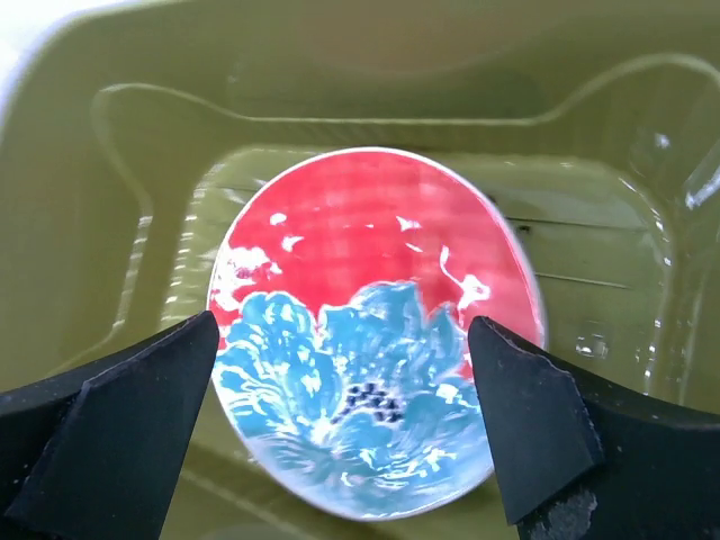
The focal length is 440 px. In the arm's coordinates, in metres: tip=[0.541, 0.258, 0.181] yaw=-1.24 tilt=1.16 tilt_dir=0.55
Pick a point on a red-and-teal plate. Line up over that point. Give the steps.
Red-and-teal plate: at (372, 338)
Going straight down, the gripper lands at: (409, 340)
Gap right in the picture ≈ -0.018 m
Gap up in the picture ≈ 0.002 m
Picture right, in the arm's axes = (cos(yaw), sin(yaw)) = (cos(-1.24), sin(-1.24)) = (0.325, -0.946)
Picture up, in the arm's axes = (-sin(yaw), cos(yaw)) = (0.946, 0.325)
Move = gap right × picture right + gap up × picture up = -0.018 × (0.325, -0.946) + 0.002 × (0.946, 0.325) = (-0.004, 0.018) m
New position = tip + move = (0.541, 0.258) + (-0.004, 0.018) = (0.537, 0.276) m
Length of the move = √((-0.004)² + 0.018²) = 0.018 m
Already lined up (within 0.02 m)? 0.018 < 0.02, so yes
